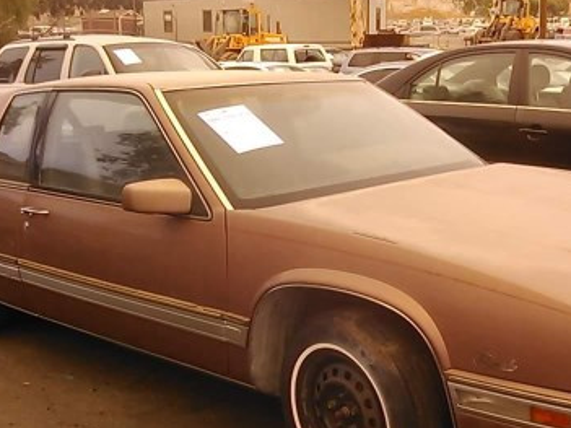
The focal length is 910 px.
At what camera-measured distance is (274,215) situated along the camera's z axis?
11.4 feet

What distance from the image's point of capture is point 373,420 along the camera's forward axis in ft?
10.3

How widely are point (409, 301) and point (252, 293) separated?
2.41ft

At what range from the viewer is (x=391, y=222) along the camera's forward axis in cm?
331

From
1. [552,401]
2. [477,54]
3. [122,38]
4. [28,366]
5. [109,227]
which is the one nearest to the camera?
[552,401]

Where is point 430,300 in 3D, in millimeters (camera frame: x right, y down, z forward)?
(468, 278, 2918)

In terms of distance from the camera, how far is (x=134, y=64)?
10.4 m

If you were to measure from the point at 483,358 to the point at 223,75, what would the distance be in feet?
6.96

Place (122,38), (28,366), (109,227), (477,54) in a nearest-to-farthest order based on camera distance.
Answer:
(109,227) → (28,366) → (477,54) → (122,38)

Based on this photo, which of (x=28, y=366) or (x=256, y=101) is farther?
(x=28, y=366)

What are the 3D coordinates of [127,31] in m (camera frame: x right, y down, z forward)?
(-9.09, -10.50, 53.95)

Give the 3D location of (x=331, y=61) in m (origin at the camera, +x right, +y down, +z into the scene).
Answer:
(1.20, -3.99, 24.08)

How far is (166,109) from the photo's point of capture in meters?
3.96

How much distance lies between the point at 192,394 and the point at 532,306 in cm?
220

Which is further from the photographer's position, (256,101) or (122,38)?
(122,38)

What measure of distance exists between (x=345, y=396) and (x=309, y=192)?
0.88 metres

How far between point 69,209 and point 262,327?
1.36 metres

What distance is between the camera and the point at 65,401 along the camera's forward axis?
14.5 feet

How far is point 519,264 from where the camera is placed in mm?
2891

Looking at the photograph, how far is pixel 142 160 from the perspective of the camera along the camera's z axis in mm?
4029

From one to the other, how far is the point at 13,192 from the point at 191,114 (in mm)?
1307
